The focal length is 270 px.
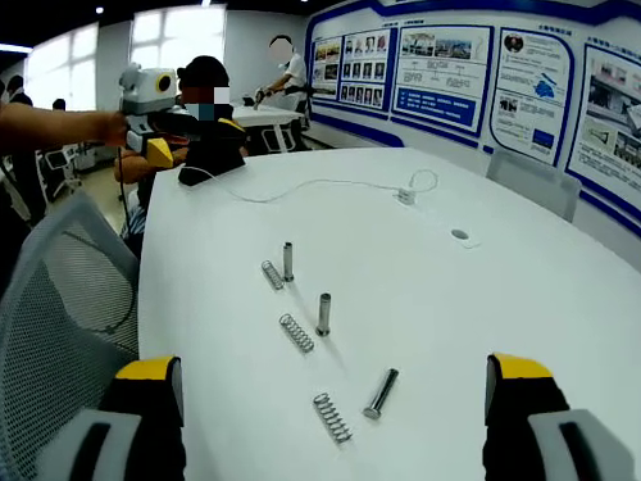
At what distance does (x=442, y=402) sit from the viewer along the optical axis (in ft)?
0.722

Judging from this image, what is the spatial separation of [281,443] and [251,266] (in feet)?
0.859

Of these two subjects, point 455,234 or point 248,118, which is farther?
point 248,118

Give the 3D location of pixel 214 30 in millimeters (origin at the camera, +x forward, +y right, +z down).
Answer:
(3229, -1825, -3457)

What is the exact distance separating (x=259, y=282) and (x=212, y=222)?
21.0cm

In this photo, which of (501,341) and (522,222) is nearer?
(501,341)

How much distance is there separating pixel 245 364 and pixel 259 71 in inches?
192.37

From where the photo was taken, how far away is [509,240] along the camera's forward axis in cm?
51.3

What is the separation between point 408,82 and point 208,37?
337.7 centimetres

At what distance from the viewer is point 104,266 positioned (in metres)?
0.315

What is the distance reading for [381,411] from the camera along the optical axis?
8.55 inches

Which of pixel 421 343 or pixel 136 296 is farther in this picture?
pixel 136 296

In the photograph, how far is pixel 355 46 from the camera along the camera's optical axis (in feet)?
9.693

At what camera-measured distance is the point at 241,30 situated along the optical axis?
3.411 metres

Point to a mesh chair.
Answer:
(63, 302)

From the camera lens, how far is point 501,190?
838 millimetres

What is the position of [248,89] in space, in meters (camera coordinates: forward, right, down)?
(4.033, -1.284, -2.592)

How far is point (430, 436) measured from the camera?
0.619 feet
